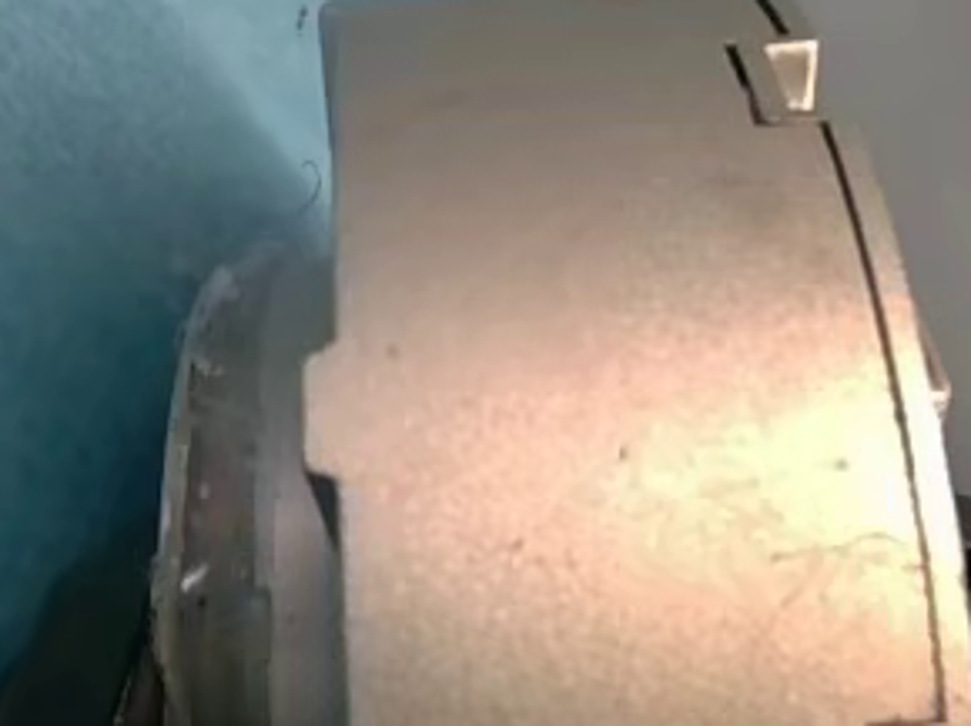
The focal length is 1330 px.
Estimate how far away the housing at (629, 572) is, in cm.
6.7
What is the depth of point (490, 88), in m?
0.079
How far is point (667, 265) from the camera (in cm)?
7.0
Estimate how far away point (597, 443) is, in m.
0.066
